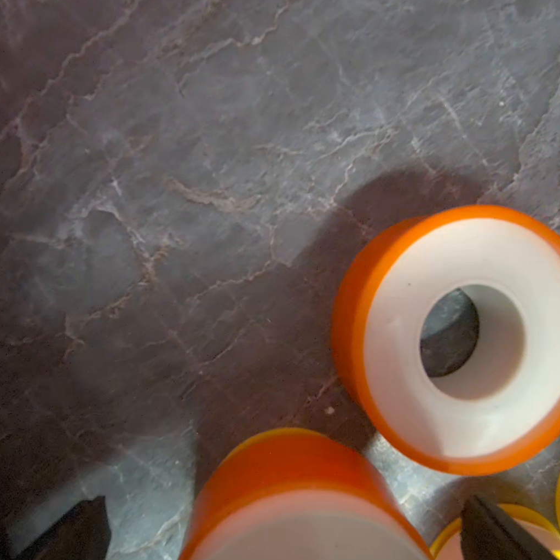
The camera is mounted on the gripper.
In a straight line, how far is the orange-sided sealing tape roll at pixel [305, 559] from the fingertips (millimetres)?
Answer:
15 mm
